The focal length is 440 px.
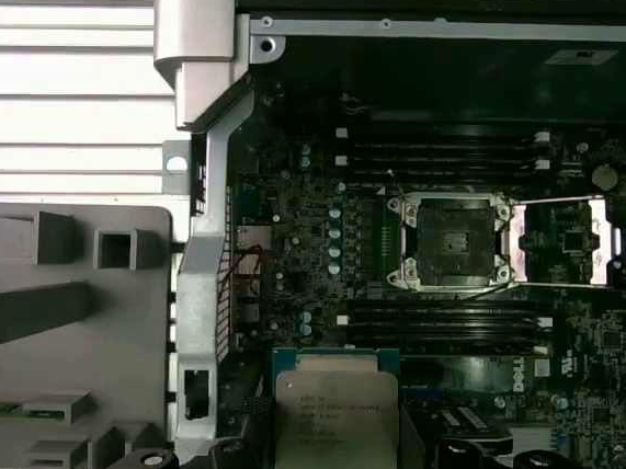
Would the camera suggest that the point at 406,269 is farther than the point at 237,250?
Yes

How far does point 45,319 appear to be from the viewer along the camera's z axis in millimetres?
286

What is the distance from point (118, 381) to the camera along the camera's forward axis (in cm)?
33.6

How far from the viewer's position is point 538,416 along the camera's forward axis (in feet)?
1.070

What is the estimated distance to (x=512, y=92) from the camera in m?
0.275

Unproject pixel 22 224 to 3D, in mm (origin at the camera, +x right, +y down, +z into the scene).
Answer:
(-230, -8, 339)

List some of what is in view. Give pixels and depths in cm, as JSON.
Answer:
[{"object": "cpu", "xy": [337, 419], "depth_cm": 14.8}, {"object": "open socket", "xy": [450, 241], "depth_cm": 32.7}]

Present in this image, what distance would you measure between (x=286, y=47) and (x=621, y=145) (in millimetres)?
288

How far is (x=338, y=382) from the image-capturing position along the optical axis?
14.9 cm

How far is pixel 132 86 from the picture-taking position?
0.351m

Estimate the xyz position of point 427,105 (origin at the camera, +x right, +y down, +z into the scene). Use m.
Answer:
(0.079, -0.089, 0.302)

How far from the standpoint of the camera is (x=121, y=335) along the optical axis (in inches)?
13.28

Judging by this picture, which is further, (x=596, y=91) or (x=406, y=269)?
(x=406, y=269)

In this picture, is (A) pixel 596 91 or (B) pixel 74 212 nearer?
(A) pixel 596 91

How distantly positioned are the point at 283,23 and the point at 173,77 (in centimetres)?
5.5

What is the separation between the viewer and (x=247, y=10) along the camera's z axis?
18.2cm

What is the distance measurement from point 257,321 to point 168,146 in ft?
0.531

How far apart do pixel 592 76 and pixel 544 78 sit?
0.025 meters
